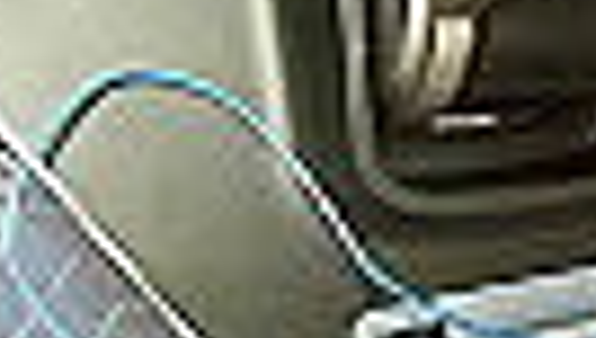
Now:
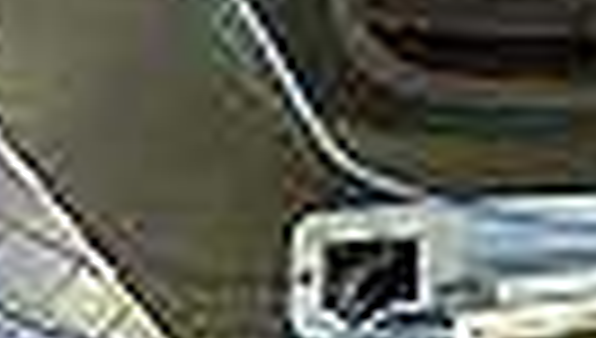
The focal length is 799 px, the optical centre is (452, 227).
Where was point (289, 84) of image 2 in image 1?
[336, 224]
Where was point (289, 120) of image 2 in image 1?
[334, 249]
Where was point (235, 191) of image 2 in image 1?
[307, 302]
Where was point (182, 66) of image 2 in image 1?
[261, 219]
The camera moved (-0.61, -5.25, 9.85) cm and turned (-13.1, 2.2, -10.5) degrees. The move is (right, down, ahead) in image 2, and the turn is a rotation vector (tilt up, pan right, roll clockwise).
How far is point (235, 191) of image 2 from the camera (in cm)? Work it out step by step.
Match in image 1: (307, 302)
Lens distortion: small
Corrected for the turn = (307, 302) rotated by (13.1, -2.2, 10.5) degrees = (279, 88)
Shift in y = 88 - 191 = -103 px
Pixels from centre = 88 - 227 = -139 px
Depth = (focal length · move down - pixels from centre · move ahead) / shift = (799 · (-5.25) - (-139) · 9.85) / (-103) = (-4194.75 - (-1369.15)) / (-103) = -2825.6 / (-103) = 27.4 cm
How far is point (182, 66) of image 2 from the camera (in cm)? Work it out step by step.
Match in image 1: (261, 219)
Lens distortion: small
Corrected for the turn = (261, 219) rotated by (13.1, -2.2, 10.5) degrees = (243, -7)
Shift in y = -7 - 66 = -73 px
Pixels from centre = -7 - 227 = -234 px
Depth = (focal length · move down - pixels from centre · move ahead) / shift = (799 · (-5.25) - (-234) · 9.85) / (-73) = (-4194.75 - (-2304.9)) / (-73) = -1889.85 / (-73) = 25.9 cm
